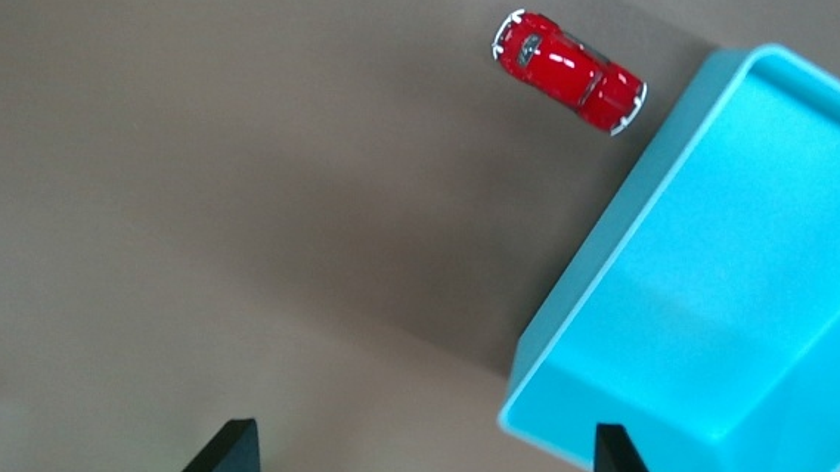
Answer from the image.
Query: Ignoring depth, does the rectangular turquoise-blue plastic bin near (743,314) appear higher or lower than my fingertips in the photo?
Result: In the photo, the rectangular turquoise-blue plastic bin near (743,314) appears higher than the fingertips.
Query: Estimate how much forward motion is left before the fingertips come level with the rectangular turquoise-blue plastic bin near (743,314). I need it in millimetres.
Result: I'd say 318 millimetres.
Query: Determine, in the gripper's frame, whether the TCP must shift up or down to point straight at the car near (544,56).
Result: Shift up.
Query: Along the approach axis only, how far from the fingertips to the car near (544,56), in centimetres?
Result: 24.7 centimetres ahead.
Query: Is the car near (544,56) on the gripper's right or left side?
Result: Looks like right.
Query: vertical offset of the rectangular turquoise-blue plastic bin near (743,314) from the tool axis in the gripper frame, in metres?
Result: Move the gripper 0.051 metres down.
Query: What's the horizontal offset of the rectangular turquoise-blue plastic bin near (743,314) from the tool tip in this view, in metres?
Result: 0.248 metres right.
